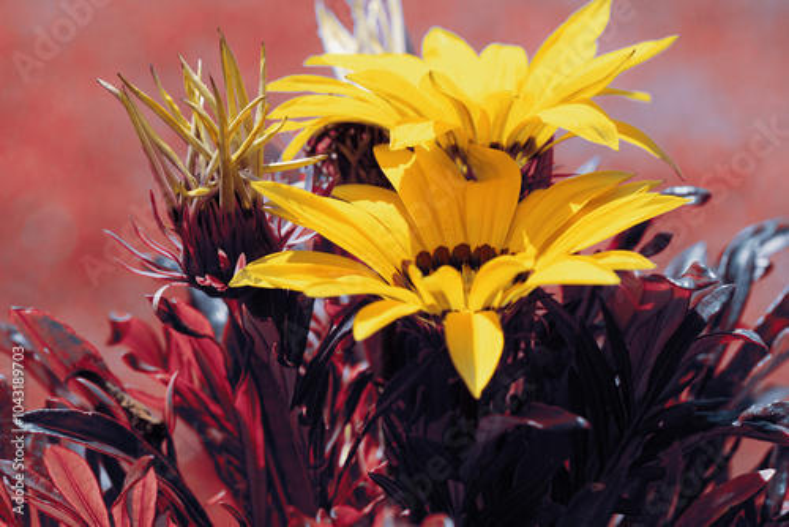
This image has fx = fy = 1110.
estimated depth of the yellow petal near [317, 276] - 178 millimeters.
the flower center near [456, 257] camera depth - 202 millimeters.
